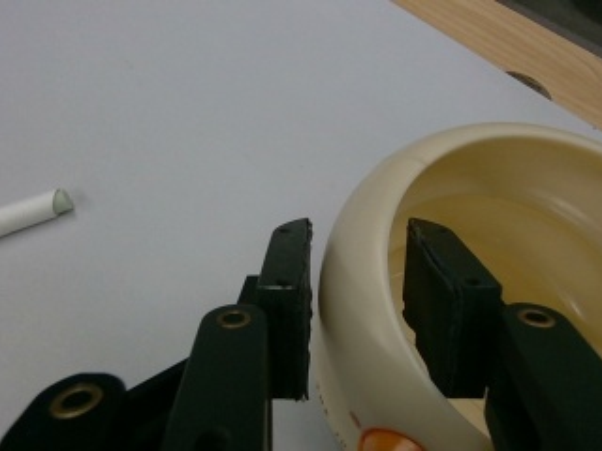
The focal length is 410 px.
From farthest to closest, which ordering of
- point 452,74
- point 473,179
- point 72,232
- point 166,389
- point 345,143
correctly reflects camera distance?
1. point 452,74
2. point 345,143
3. point 72,232
4. point 473,179
5. point 166,389

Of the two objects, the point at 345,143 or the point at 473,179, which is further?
the point at 345,143

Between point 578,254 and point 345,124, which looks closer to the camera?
point 578,254

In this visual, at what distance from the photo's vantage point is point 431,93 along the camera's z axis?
0.820 feet

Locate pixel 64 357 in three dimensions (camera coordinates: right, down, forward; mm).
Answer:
(-98, 55, 174)

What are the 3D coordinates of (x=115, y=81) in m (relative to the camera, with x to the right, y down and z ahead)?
(-0.112, -0.087, 0.252)

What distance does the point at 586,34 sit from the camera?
1147mm

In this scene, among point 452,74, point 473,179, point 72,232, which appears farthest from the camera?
point 452,74

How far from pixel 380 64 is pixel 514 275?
0.166 m

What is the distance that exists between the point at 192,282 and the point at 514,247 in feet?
0.454

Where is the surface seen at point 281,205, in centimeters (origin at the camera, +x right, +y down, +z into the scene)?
(-1.0, -1.0, 21.0)

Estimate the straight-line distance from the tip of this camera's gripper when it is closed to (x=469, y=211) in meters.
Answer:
0.062

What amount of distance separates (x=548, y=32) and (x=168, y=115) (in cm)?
29.4

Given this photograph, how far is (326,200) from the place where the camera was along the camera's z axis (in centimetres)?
21.2

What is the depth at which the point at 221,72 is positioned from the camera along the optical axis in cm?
25.7

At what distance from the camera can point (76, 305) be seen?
18.5 centimetres

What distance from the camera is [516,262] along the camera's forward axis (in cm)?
15.6

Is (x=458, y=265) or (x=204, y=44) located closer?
(x=458, y=265)

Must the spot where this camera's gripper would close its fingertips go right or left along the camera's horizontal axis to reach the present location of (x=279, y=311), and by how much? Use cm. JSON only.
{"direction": "left", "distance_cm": 1.9}

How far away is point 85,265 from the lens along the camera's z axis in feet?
0.637

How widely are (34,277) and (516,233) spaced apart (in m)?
0.208

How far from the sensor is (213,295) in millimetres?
187

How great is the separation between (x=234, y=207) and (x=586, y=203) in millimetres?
151

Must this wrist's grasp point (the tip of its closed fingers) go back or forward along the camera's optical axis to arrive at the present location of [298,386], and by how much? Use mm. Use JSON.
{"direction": "back", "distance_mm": 35}

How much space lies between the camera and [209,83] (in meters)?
0.252

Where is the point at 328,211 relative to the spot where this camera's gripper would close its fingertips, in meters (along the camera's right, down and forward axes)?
(-0.001, -0.014, 0.097)
